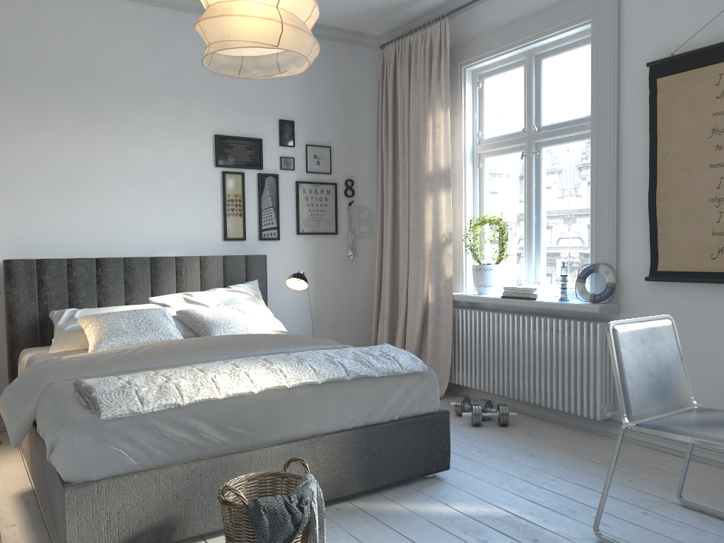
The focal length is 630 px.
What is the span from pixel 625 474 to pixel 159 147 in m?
3.48

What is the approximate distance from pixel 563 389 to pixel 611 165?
132 centimetres

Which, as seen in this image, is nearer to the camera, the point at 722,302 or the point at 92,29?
the point at 722,302

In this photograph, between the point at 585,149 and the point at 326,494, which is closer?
the point at 326,494

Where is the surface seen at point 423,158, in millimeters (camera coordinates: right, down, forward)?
(440, -889, 4461)

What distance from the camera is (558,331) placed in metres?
3.73

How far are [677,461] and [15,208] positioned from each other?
4002 mm

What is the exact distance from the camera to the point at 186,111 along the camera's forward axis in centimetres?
440

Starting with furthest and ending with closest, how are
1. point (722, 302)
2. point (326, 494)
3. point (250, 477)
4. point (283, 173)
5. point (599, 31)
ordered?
point (283, 173) > point (599, 31) > point (722, 302) > point (326, 494) > point (250, 477)

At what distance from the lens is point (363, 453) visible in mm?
2671

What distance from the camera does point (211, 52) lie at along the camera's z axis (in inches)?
64.2

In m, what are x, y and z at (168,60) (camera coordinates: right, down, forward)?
(-1.33, -1.53, 4.32)

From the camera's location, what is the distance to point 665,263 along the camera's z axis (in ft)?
10.6

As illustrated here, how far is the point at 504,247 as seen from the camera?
4.23 meters

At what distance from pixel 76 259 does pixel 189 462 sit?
7.07 ft

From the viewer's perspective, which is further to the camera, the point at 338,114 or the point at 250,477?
the point at 338,114

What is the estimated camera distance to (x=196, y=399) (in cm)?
228

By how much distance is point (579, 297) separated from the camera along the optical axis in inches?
150

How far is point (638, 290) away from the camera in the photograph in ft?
11.2

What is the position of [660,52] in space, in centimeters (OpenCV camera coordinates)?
(154, -119, 324)

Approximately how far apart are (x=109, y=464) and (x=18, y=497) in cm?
102

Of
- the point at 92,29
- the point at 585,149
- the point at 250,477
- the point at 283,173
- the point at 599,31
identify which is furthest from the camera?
the point at 283,173

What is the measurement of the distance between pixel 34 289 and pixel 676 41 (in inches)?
151
